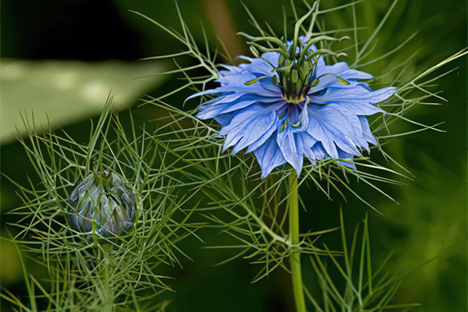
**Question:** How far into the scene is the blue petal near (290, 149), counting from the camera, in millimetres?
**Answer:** ~151 mm

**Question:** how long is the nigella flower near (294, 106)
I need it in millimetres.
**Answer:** ~42 mm

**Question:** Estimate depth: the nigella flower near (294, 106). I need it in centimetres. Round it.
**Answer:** ~16 cm

